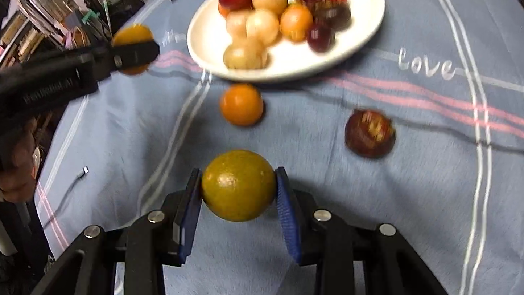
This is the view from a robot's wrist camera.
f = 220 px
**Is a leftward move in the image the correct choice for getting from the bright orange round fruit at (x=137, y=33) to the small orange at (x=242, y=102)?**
no

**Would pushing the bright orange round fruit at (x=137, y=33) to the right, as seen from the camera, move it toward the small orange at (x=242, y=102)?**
yes

